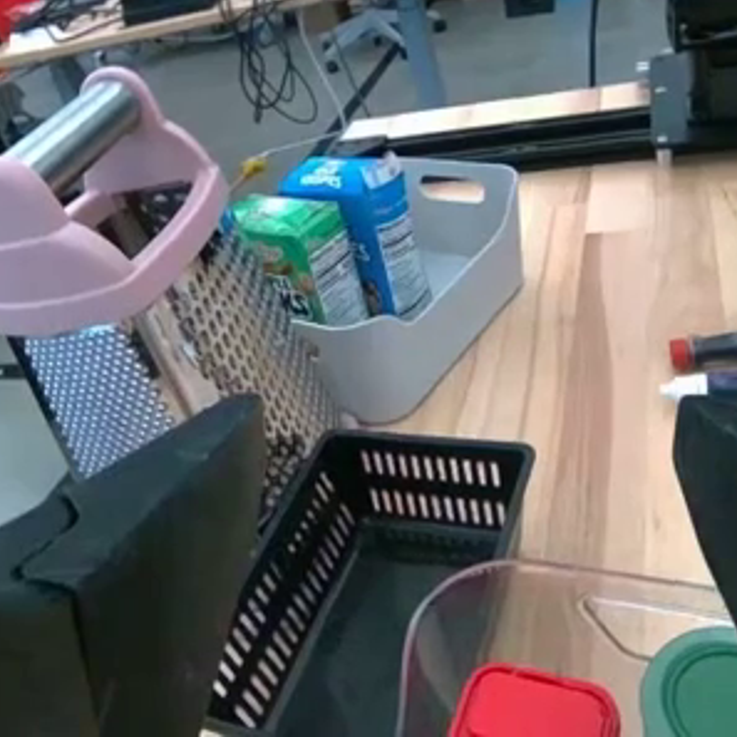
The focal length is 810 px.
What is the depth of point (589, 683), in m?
0.243
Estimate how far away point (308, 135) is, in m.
3.299
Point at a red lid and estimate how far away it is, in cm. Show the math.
Pixel: (522, 701)
Edge pixels: (462, 701), (614, 701)
Span in the image = 614 − 462 = 152 px
Physical span ≈ 4.6 cm
Depth = focal length × physical span ÷ span in the image = 810 × 4.6 ÷ 152 = 24.5 cm
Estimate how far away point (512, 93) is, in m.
3.086
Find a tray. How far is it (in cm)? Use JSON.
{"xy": [400, 509], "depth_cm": 41.8}
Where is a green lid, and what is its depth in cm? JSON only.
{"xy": [703, 696], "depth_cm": 20.7}
